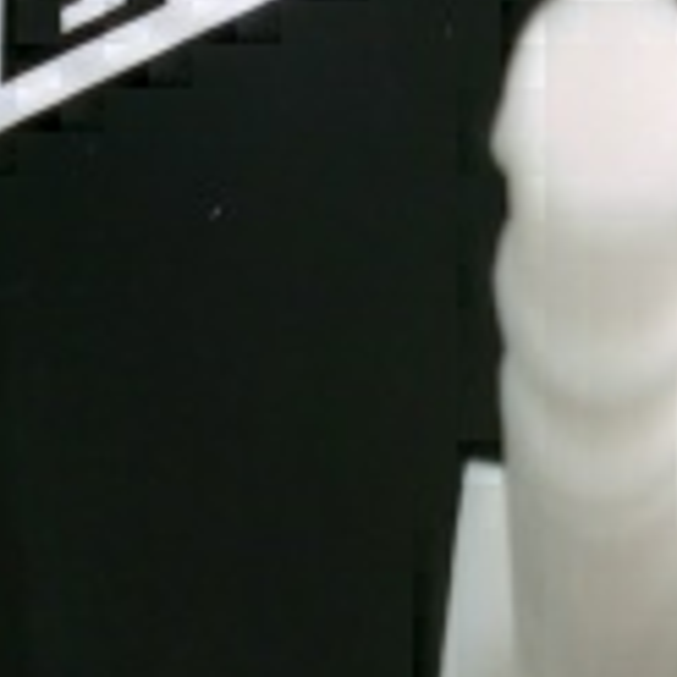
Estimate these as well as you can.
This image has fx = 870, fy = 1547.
Point x=217, y=399 appears at a camera distance of 200 mm.
Point x=393, y=459 sits 184 mm from the camera.
Taking depth into account, point x=222, y=525 and point x=145, y=437 are 25 mm apart.
Point x=140, y=641 has a depth from the camera of 181 mm.
The range from the camera to point x=145, y=437 is 201 mm.
